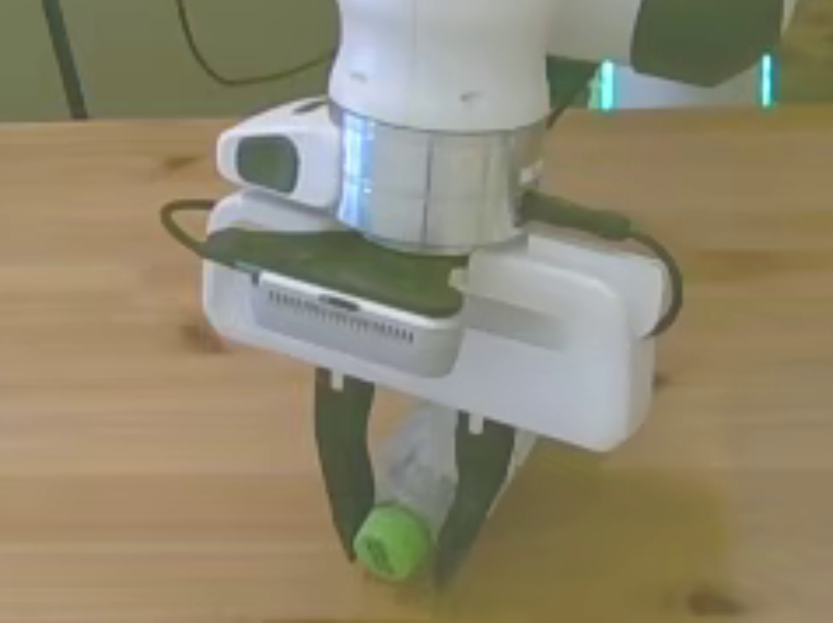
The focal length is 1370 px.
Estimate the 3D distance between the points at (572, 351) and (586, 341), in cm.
0.8
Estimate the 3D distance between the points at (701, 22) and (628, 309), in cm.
11.9
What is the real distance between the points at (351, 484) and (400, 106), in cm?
20.4
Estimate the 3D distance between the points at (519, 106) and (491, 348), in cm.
10.1
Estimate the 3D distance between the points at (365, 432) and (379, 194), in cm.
15.0
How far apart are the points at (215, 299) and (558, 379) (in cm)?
16.4
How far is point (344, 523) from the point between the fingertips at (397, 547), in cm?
2.7
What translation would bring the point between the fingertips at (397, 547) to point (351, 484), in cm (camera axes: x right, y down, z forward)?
-2.0, -3.0, -0.5
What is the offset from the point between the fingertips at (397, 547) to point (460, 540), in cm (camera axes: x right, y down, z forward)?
3.0, -1.1, -3.1
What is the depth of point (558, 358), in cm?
54.1
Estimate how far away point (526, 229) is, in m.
0.55
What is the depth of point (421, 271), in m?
0.54
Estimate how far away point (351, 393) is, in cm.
60.2
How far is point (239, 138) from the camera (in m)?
0.56
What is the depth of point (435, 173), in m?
0.51
